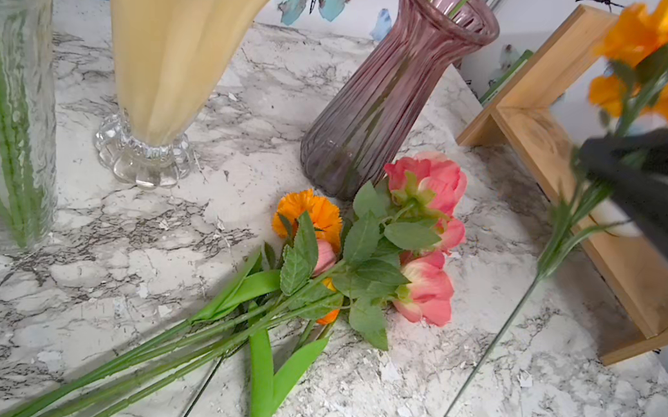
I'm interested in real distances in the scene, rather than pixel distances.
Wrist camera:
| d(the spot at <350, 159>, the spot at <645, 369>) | 50.6 cm |
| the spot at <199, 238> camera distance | 39.6 cm |
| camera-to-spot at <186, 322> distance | 32.5 cm |
